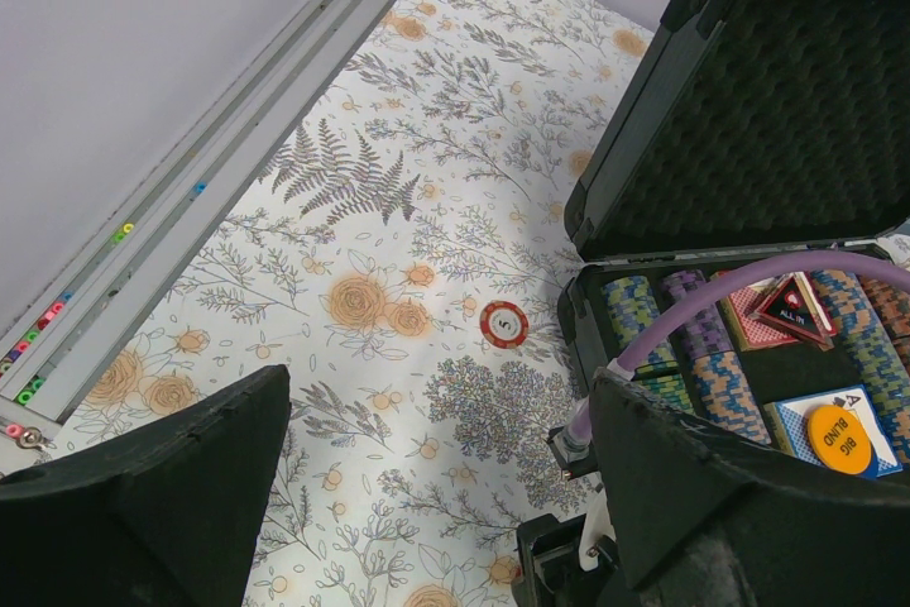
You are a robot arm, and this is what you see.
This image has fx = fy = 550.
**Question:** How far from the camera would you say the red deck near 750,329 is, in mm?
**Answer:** 416

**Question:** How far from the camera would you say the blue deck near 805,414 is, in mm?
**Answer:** 392

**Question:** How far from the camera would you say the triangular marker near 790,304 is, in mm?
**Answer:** 426

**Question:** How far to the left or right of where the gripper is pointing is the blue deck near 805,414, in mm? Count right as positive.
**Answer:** 266

